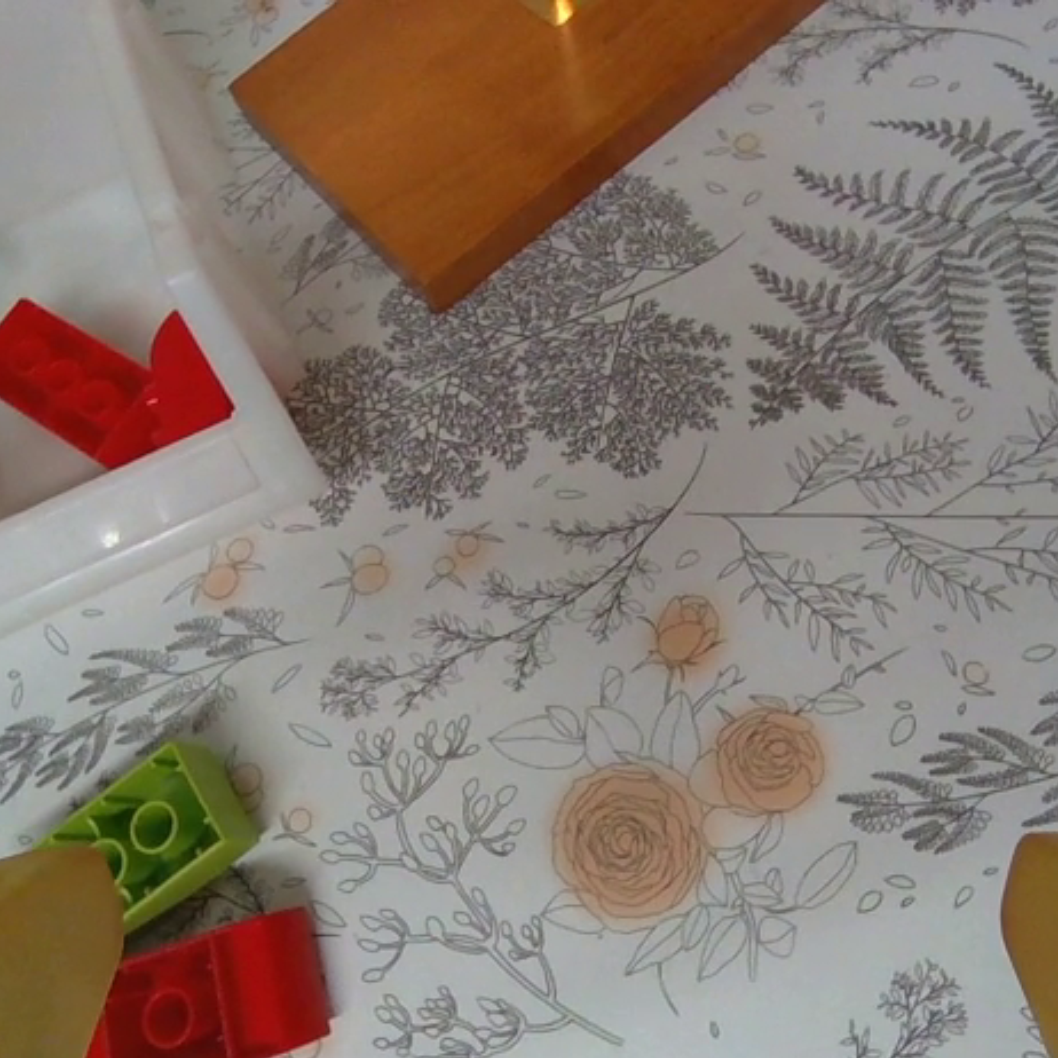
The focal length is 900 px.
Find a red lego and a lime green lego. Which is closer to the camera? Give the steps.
Red lego: pixel (232, 997), depth ≈ 21.2 cm
Lime green lego: pixel (170, 825), depth ≈ 23.9 cm
Depths: 21.2 < 23.9
Answer: red lego
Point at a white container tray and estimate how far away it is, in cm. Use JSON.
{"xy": [12, 149], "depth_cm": 30.1}
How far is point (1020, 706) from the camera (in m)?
0.222
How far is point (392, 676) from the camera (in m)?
0.252
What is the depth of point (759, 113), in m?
0.291
